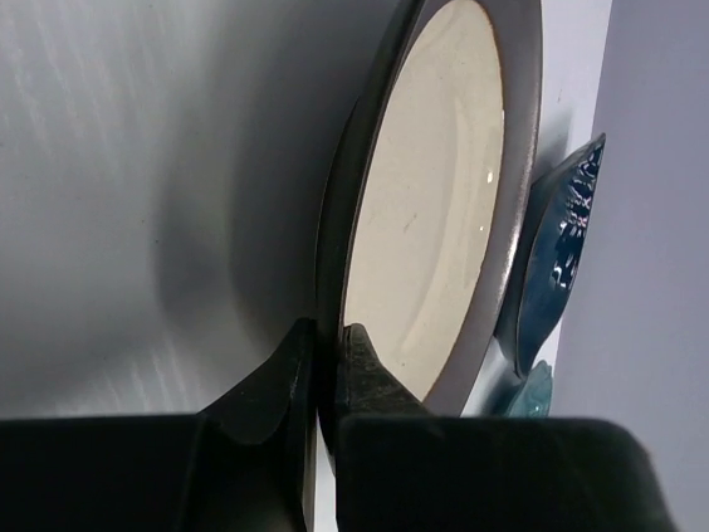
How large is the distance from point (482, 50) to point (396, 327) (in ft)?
0.414

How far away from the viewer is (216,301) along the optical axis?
151 millimetres

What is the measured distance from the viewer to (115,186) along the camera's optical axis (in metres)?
0.118

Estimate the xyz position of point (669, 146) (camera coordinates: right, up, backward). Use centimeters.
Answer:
(32.3, 12.2, -50.5)

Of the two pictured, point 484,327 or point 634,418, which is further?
point 634,418

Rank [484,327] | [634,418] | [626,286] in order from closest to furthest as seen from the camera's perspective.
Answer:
[484,327], [626,286], [634,418]

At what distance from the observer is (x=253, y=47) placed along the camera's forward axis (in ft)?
0.471

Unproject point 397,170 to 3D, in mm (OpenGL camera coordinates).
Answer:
(17, 37, -192)

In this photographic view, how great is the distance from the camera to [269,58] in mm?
149

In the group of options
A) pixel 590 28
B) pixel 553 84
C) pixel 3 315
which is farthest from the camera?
pixel 590 28

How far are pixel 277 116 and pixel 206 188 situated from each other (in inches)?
1.36

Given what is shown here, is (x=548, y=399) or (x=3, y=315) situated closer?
(x=3, y=315)

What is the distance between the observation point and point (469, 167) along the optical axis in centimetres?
24.8

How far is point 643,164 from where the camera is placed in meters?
0.525

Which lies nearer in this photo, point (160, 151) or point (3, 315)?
point (3, 315)

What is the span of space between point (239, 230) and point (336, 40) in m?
0.075

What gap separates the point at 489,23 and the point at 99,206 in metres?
0.169

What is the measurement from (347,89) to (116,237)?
10.0 cm

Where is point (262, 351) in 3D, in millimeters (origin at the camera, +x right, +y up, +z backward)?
(-33, -30, -173)

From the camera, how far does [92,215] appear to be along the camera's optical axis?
0.380 feet

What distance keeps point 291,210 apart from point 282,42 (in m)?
0.053

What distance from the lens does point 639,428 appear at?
0.640 m

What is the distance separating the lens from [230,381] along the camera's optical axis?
0.535 ft
